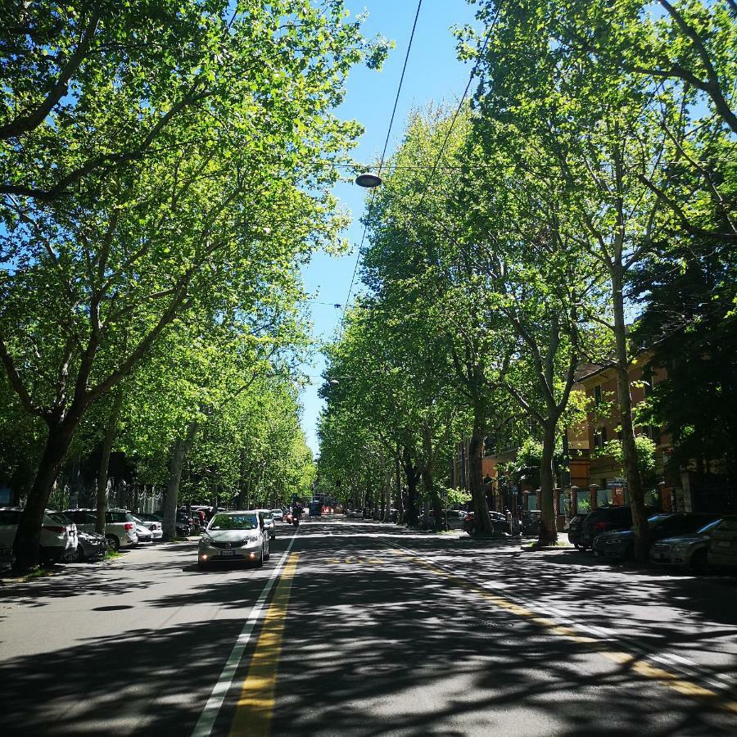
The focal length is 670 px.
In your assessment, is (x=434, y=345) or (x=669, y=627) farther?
(x=434, y=345)

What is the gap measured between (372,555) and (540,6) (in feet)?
52.1

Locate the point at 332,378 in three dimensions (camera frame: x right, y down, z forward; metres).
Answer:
(-2.55, 0.73, 48.38)

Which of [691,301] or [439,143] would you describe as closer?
[691,301]

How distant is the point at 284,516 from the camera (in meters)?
79.1

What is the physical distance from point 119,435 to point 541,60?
24478 mm

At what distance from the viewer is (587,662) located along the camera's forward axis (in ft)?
22.0

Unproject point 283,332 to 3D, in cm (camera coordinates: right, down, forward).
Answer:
(-394, -169, 3133)

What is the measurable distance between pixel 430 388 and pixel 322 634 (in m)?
23.9

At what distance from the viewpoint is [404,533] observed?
4331cm

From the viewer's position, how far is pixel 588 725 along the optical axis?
191 inches

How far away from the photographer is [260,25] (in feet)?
41.4

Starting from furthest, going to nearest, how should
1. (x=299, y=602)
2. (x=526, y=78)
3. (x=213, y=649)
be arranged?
(x=526, y=78) → (x=299, y=602) → (x=213, y=649)

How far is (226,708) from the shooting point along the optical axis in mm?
5289

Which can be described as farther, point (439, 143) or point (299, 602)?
point (439, 143)

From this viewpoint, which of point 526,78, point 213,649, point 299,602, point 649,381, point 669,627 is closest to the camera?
point 213,649

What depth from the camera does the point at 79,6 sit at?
10.9 m

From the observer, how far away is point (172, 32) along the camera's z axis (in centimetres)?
1175

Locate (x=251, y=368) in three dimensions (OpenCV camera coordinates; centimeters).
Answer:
(-517, 2, 2988)

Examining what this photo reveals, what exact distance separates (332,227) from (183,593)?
1144cm

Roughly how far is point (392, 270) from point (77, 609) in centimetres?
2270

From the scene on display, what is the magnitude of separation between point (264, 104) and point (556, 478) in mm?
42653

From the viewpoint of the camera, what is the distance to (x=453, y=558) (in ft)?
68.1
